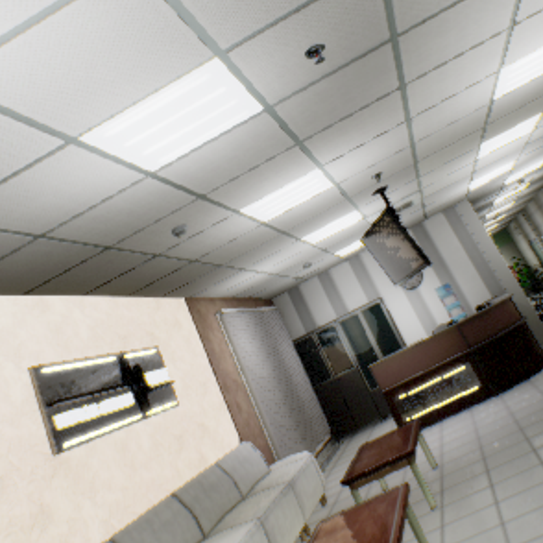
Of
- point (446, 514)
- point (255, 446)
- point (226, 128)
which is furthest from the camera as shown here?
point (255, 446)

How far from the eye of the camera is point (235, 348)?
10.3m

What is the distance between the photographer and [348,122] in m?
5.09

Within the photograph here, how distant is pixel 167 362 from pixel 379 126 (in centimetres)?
421

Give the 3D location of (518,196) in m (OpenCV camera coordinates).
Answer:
(7.54, -2.40, 18.09)

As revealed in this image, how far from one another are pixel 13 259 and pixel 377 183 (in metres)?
4.82

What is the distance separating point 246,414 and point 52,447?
4.69 metres

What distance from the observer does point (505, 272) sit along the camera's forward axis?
1300 centimetres

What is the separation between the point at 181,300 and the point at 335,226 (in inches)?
104

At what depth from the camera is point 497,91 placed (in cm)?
623

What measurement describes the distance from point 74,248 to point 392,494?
3194 mm

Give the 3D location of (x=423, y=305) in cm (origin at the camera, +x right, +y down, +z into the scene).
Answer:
(334, 62, 1346)

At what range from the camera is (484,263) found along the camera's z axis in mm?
13148

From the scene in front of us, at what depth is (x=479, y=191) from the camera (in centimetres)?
1299

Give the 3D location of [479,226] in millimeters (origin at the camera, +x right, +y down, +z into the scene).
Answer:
(4576, -1089, 13163)

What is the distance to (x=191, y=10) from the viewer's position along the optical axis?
2.62 metres

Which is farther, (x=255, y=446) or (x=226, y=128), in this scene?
(x=255, y=446)

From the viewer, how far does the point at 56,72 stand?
265cm

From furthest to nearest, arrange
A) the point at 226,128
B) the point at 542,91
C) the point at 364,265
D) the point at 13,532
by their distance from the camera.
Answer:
the point at 364,265
the point at 542,91
the point at 13,532
the point at 226,128

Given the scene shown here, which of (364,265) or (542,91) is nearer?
(542,91)

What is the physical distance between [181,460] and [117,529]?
1591 mm

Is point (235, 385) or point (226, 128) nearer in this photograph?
point (226, 128)

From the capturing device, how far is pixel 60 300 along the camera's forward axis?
629 centimetres
